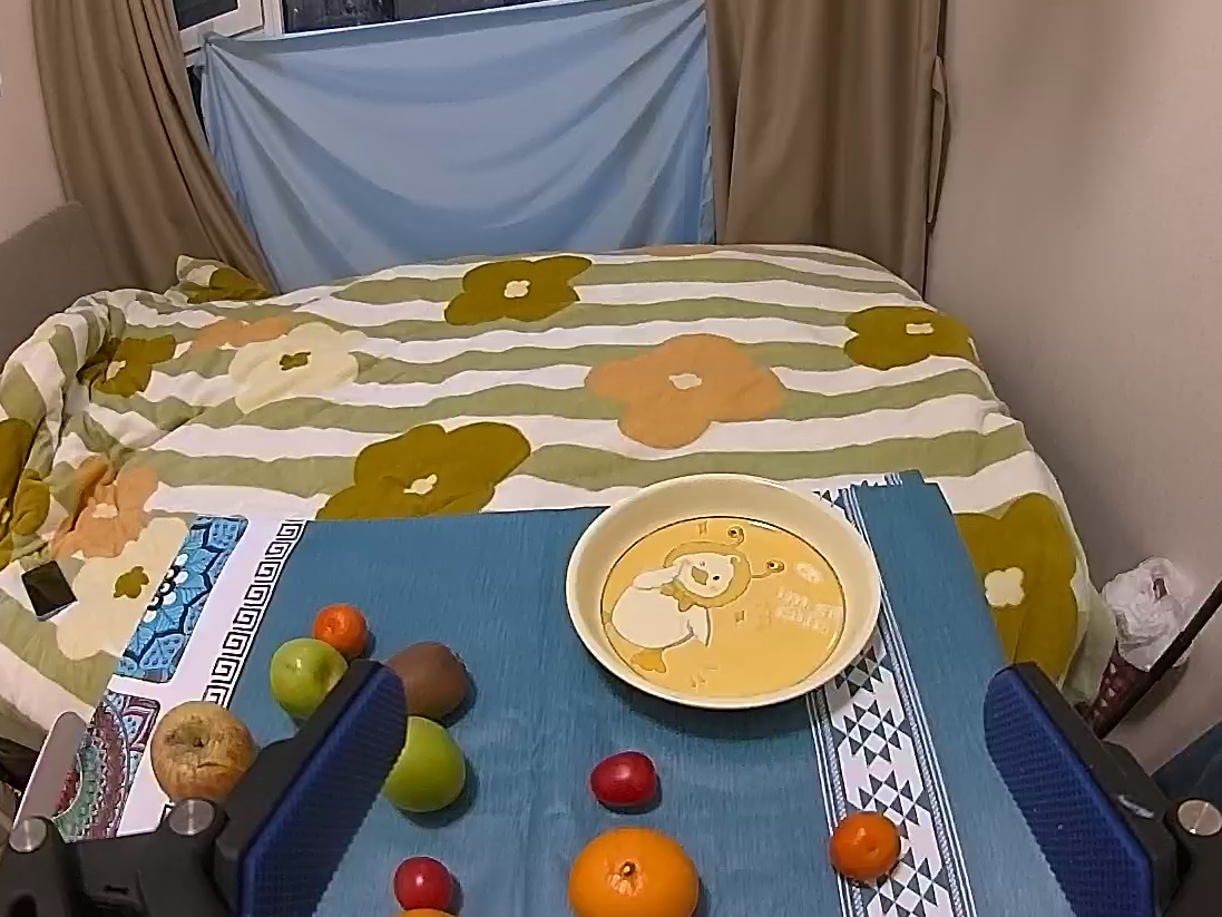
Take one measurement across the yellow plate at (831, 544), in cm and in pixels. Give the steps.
Real span ≈ 20.0 cm
Edge pixels: (565, 592), (881, 592)
Span in pixels = 881 - 565 = 316 px
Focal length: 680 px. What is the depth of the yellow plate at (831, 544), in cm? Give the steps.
Distance = focal length × real span / span in pixels = 680 × 20.0 / 316 = 43.0 cm
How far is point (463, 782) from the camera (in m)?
0.347
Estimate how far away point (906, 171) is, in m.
1.394
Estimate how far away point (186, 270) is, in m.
1.409
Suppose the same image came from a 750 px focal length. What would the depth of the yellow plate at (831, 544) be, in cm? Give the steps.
Distance = focal length × real span / span in pixels = 750 × 20.0 / 316 = 47.5 cm
